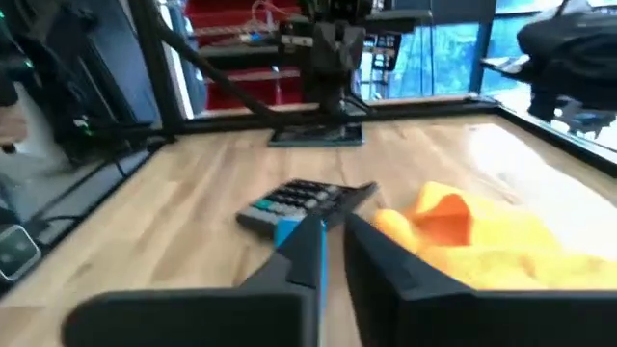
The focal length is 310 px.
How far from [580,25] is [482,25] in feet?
8.580

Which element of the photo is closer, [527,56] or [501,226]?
[501,226]

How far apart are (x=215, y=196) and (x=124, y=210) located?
4.95 inches

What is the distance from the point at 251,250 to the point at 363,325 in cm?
27.8

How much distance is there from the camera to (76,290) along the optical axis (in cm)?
30.7

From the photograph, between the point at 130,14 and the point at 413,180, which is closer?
the point at 413,180

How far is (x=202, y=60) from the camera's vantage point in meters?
0.655

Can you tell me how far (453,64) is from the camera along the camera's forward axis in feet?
11.376

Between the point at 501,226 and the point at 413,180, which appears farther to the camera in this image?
the point at 413,180

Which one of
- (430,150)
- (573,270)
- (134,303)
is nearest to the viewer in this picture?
(134,303)

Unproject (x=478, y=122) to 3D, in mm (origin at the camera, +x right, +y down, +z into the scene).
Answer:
(352, -105, 644)

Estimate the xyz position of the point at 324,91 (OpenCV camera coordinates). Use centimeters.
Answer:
(3.4, -17.8, 67.5)

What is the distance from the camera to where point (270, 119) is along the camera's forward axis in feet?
2.308

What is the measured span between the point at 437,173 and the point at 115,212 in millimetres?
467

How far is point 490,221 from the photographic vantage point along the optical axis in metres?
0.290

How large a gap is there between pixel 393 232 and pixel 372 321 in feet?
0.837

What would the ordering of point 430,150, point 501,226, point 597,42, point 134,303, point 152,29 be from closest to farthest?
point 134,303 → point 501,226 → point 430,150 → point 152,29 → point 597,42

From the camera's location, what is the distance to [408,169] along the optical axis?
48.5cm

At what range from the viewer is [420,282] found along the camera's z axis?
61 millimetres

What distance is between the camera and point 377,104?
0.760m

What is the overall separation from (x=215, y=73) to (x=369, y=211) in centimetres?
46.4

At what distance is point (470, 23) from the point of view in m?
3.200

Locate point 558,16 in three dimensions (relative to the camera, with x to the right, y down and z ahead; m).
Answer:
(0.988, -0.619, 1.224)
